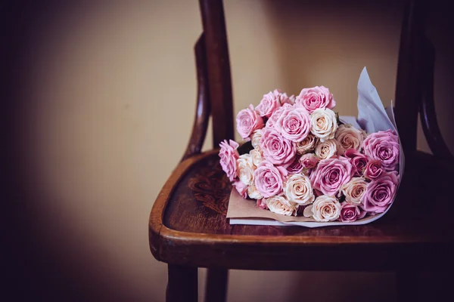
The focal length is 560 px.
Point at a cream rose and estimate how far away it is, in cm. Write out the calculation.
Position in the image: (324, 209)
Edges: (303, 211), (340, 206)
Span in the image = sqrt((340 - 303)^2 + (211 - 206)^2) = 37 px
Real span: about 4.9 cm
Depth = focal length * real span / span in the image = 560 * 4.9 / 37 = 74.2 cm
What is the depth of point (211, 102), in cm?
107.7
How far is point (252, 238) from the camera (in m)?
0.709
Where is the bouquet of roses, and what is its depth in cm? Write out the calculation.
Position in the image: (312, 158)
Edges: (222, 142), (398, 183)
Span in the image = sqrt((398 - 222)^2 + (183 - 142)^2) = 181 px
Real span: about 24.1 cm
Depth = focal length * real span / span in the image = 560 * 24.1 / 181 = 74.6 cm
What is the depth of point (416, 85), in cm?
101.5
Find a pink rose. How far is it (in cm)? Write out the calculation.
Position in the image: (331, 175)
Edges: (313, 186), (349, 162)
Span in the image = sqrt((349 - 313)^2 + (186 - 162)^2) = 43 px
Real span: about 5.8 cm
Depth = focal length * real span / span in the image = 560 * 5.8 / 43 = 75.5 cm
